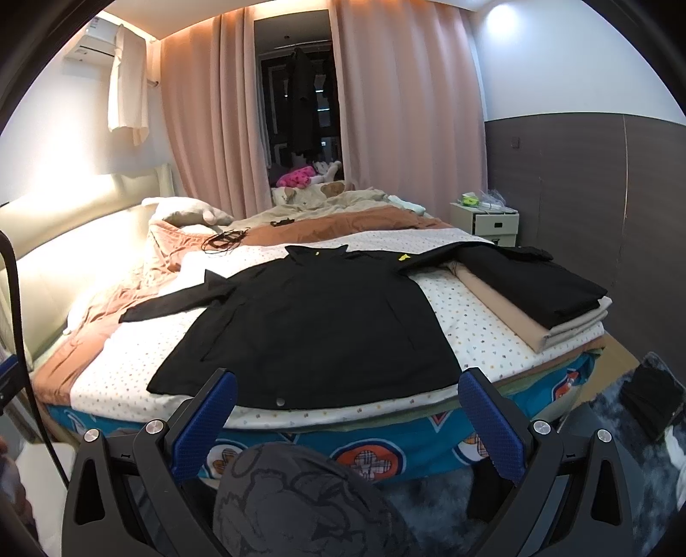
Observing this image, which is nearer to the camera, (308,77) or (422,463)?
(422,463)

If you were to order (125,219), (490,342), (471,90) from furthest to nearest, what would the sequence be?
1. (471,90)
2. (125,219)
3. (490,342)

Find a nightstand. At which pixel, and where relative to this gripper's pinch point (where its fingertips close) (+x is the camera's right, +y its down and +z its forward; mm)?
[487,219], offset (927, -536, 1399)

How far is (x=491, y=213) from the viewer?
152.8 cm

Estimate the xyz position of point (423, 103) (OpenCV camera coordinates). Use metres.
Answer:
(0.552, -1.377, 1.490)

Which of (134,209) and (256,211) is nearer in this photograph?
(134,209)

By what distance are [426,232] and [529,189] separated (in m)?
1.06

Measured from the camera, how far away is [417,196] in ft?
6.02

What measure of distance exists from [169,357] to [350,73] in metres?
1.94

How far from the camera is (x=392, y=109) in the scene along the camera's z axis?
153.2 centimetres

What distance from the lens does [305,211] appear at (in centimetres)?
145.9

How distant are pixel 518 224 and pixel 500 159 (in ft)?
1.82

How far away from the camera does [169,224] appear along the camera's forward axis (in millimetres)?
1088

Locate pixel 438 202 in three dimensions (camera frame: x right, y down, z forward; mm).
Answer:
(690, -698, 1832)

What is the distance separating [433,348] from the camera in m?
0.43

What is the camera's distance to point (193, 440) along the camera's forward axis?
71mm

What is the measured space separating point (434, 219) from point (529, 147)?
98.9 centimetres

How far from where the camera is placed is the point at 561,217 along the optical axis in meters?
1.16
